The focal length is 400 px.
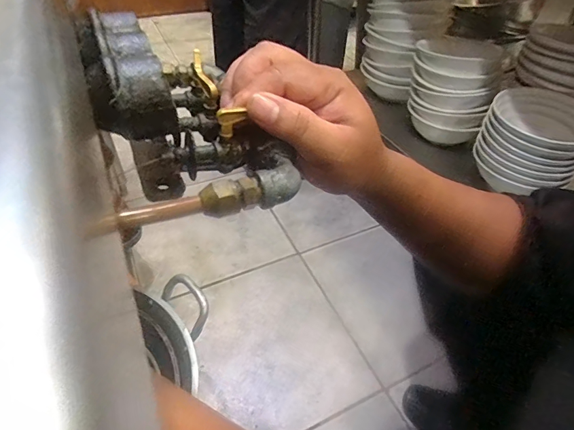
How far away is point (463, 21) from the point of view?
4.069ft

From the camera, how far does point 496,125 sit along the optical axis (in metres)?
0.806

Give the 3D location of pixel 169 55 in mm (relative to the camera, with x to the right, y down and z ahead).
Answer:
(-568, -777, 2012)

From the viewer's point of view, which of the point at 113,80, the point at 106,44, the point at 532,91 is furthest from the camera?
the point at 532,91

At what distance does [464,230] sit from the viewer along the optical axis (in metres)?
0.324

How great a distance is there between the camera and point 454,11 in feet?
3.972

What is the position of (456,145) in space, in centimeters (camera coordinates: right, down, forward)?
(46.8, -19.2, 106.8)

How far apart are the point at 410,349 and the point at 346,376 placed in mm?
156

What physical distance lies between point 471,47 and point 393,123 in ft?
1.117

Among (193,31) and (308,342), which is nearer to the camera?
(308,342)

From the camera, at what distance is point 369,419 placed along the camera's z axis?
2.493 ft

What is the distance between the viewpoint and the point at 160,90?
19.4 centimetres

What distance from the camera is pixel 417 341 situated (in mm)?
872

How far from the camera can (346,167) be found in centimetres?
24.8

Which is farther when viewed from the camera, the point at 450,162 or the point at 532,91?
the point at 450,162

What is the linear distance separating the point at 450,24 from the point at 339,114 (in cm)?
122.4

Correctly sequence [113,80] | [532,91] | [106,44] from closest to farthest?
1. [113,80]
2. [106,44]
3. [532,91]

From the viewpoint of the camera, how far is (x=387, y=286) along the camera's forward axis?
97.6cm

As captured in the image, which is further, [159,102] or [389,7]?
[389,7]

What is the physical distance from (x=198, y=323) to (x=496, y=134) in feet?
2.288

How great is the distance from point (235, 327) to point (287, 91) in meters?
0.763

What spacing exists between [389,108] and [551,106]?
1.708 feet

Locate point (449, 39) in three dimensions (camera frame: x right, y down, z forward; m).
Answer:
(0.459, -0.496, 1.095)
